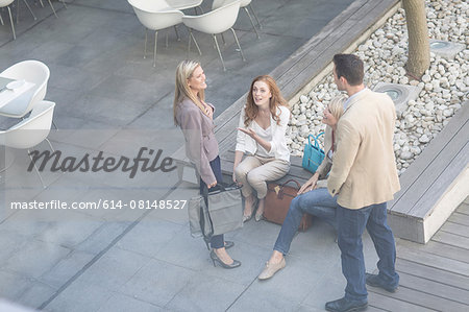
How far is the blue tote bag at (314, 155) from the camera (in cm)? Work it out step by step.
Endpoints: (320, 132), (314, 173)
True span: about 34.3 cm
Span in the image = sqrt((320 - 314)^2 + (173 - 132)^2) = 41 px
Focal length: about 1500 px
Depth = focal length * true span / span in the image = 1500 * 34.3 / 41 = 1254.9 cm
